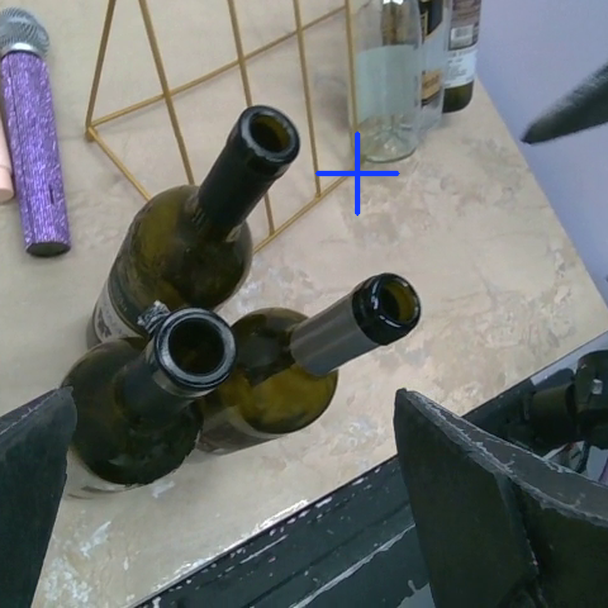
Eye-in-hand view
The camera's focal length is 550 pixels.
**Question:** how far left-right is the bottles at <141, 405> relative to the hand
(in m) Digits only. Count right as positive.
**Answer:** -0.041

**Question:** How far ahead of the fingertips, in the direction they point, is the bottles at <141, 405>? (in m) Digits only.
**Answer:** 0.035

